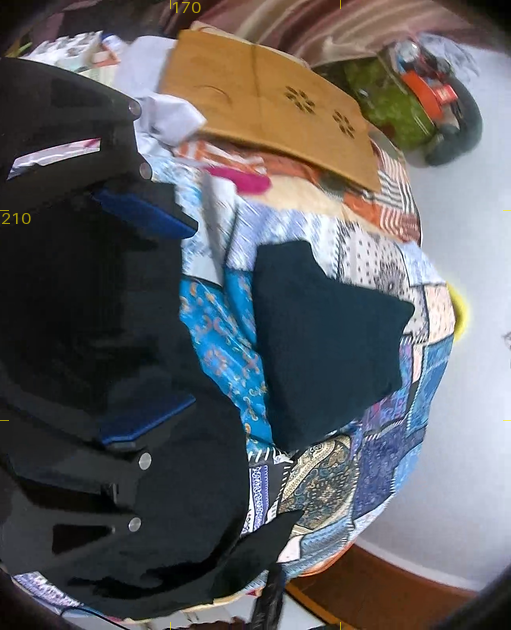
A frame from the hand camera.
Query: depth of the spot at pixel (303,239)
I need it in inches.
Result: roughly 12.0 in
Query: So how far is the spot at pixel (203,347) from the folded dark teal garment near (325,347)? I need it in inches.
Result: roughly 6.1 in
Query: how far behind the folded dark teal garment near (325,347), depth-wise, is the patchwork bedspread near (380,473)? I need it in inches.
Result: roughly 4.2 in
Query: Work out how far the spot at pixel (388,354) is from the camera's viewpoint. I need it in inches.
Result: roughly 15.2 in
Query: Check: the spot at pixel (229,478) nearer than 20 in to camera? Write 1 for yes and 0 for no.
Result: 1
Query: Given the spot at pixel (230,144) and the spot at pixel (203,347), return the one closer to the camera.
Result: the spot at pixel (203,347)
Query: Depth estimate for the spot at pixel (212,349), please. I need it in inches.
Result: roughly 10.1 in
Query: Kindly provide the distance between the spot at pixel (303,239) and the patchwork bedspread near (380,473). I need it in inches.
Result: roughly 20.3 in
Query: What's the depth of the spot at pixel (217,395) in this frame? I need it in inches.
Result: roughly 8.2 in
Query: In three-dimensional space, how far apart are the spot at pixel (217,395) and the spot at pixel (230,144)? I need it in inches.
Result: roughly 13.9 in
